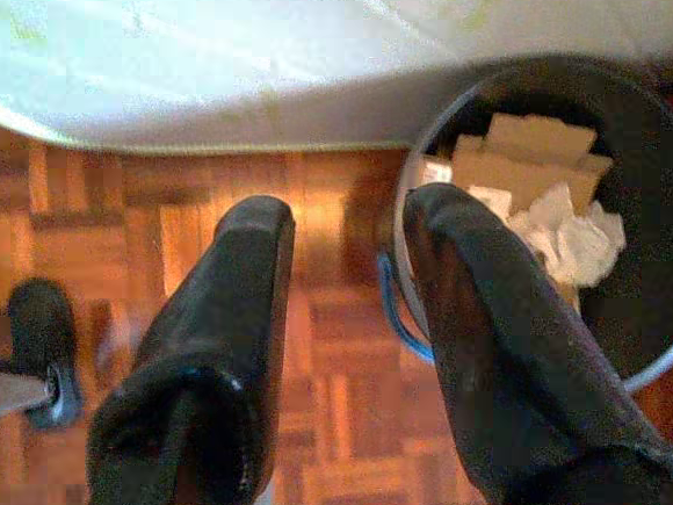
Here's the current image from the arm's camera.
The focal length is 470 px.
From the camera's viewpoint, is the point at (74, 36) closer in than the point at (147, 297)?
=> Yes.
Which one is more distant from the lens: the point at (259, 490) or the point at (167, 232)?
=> The point at (167, 232).
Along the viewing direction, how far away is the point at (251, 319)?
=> 0.063 m.
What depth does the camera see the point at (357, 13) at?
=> 0.328 m.
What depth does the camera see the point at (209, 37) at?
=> 0.348 m.
